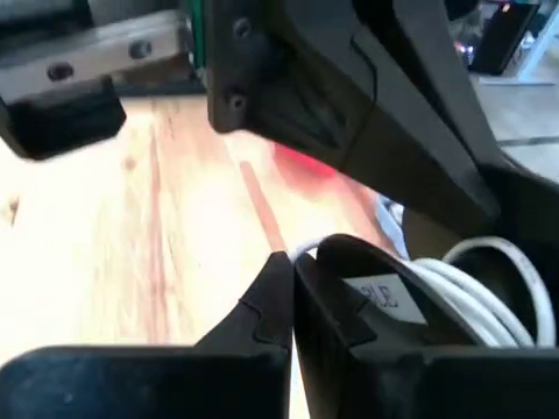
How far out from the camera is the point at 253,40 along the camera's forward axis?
0.297ft

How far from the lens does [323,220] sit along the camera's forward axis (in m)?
0.370

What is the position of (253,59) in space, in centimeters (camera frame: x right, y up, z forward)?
(-0.7, 3.7, 9.4)

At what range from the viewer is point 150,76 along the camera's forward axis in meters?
0.104

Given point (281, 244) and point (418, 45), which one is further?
point (281, 244)

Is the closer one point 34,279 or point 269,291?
point 269,291

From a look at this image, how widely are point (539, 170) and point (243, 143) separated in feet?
6.771

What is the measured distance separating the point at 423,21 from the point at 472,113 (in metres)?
0.022

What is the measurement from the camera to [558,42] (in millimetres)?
3273

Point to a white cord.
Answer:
(480,279)

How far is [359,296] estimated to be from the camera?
7.9 centimetres

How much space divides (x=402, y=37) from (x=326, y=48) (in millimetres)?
16

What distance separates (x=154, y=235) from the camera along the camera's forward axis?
326 millimetres

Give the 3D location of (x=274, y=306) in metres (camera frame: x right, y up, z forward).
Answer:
(-0.001, -0.018, 0.072)

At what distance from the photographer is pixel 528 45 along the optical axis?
281.3cm

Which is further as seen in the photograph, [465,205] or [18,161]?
[18,161]

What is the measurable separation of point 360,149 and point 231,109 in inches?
1.46

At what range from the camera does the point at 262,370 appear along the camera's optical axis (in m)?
0.034
